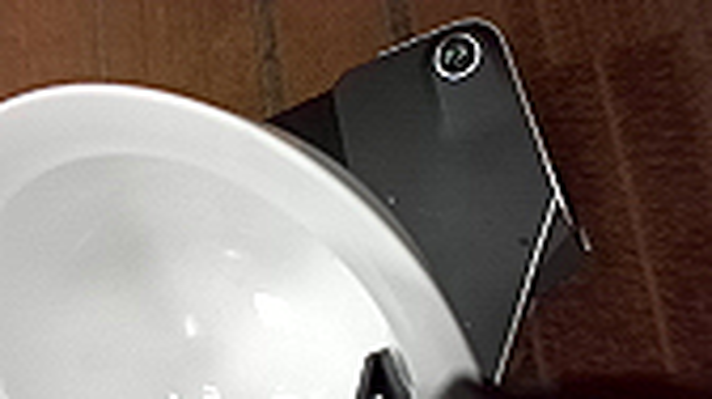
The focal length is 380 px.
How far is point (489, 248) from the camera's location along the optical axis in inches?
15.95

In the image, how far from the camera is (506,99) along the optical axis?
1.383 feet

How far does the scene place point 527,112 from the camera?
41.2 cm

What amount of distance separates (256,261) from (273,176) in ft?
0.158

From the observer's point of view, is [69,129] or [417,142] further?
[417,142]

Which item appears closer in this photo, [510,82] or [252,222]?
[252,222]

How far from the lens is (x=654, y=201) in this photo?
1.960 ft

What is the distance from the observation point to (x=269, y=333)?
15.5cm

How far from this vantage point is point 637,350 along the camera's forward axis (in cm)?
60.0

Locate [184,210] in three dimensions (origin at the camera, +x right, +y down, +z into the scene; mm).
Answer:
(-66, 4, 149)

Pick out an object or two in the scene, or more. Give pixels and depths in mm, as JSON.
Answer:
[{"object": "white bowl", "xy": [201, 265], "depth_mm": 156}]

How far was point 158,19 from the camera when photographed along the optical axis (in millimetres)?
1090

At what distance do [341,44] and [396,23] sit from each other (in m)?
0.127

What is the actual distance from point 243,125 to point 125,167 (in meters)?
0.057

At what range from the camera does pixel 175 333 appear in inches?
6.15

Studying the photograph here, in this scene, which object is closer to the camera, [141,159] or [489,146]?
[141,159]

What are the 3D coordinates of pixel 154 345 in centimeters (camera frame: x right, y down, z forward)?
(-8.1, 6.0, 15.5)

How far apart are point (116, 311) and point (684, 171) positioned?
0.743m
